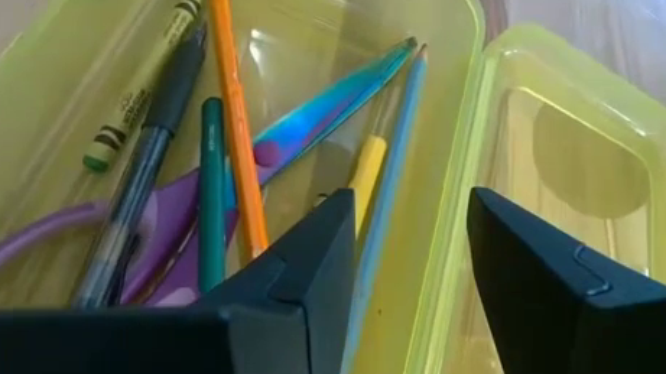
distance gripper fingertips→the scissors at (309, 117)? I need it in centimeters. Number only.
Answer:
8.4
